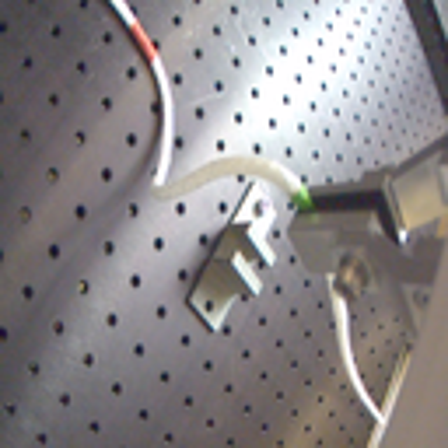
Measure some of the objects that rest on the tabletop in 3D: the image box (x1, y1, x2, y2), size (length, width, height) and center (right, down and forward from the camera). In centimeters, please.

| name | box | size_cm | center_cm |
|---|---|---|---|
| metal bracket | [189, 186, 276, 332] | [8.5, 3.1, 2.8] | [1.4, 1.7, 25.9] |

